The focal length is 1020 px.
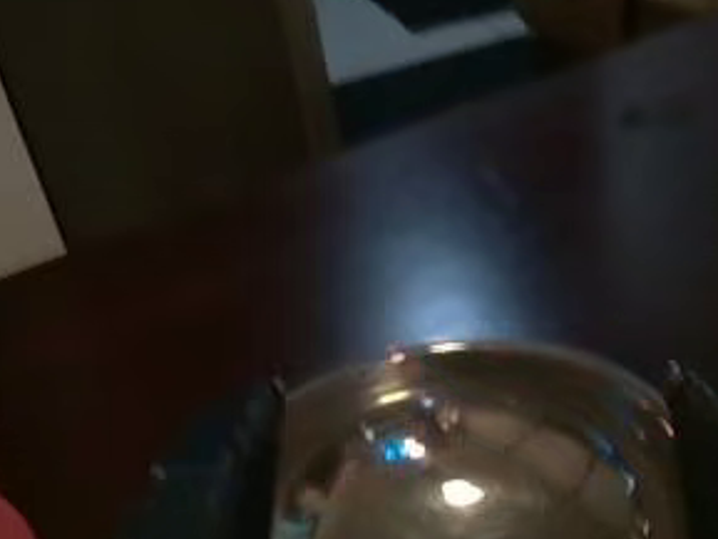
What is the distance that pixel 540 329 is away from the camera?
49.1 cm

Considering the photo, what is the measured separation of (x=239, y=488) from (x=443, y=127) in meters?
0.64

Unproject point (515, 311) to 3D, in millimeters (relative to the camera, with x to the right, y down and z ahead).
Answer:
(80, 21, 507)

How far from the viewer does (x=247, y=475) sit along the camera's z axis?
0.09m

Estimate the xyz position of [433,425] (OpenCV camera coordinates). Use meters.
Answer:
(0.027, 0.055, 0.355)

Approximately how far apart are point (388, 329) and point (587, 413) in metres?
0.19

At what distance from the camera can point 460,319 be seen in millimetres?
509

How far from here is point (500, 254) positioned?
556 mm

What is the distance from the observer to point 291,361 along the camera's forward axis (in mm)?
504

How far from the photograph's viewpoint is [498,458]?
346mm

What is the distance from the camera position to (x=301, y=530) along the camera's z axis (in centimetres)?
33.3

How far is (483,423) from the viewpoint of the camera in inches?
13.85

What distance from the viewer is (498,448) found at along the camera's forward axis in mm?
348

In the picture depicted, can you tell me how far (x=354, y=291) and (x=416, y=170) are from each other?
0.14 metres

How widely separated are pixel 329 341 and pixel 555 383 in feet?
0.62

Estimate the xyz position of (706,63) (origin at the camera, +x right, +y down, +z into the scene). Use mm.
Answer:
(259, -154, 740)
